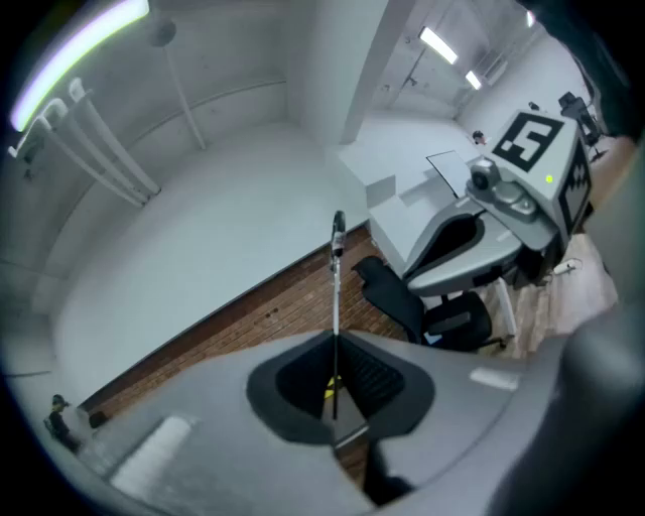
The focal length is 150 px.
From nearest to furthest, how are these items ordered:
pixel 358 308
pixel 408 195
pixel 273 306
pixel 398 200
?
pixel 273 306 < pixel 358 308 < pixel 398 200 < pixel 408 195

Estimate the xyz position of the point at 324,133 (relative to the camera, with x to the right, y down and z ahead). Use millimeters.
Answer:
(-65, -1248, 1290)

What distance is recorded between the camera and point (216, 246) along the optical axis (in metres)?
1.00

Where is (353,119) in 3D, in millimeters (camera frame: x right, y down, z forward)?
(197, -1188, 1042)

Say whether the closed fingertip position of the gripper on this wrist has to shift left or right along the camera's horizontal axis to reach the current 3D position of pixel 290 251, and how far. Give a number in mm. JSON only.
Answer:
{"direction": "left", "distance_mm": 303}

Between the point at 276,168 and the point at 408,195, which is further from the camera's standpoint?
the point at 408,195

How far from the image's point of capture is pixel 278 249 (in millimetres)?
1096

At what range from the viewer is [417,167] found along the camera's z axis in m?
1.68

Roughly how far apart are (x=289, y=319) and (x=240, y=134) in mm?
2038

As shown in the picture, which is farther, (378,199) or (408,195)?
(408,195)

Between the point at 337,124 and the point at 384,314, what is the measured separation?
5.807 feet

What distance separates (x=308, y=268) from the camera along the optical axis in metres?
1.24

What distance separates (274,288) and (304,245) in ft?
1.38

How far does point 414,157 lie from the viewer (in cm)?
173.8

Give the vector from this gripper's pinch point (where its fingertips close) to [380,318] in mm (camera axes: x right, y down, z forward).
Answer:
(434, 499, 1145)

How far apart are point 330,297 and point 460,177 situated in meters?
2.38

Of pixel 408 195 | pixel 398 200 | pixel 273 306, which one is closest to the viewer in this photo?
pixel 273 306

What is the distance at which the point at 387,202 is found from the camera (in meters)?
1.34

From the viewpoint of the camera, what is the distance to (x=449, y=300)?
1.06 m

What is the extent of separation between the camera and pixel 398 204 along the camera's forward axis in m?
1.36

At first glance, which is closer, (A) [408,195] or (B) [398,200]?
(B) [398,200]

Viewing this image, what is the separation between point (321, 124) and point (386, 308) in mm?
1746

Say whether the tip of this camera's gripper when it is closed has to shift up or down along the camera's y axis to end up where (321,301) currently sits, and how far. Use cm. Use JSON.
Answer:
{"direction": "down", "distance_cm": 31.3}

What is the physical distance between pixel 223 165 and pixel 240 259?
3.293ft

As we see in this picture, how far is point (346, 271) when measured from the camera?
4.279ft

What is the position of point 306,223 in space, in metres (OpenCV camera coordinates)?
(-0.188, -0.269, 1.194)

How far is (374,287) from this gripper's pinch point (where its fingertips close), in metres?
0.96
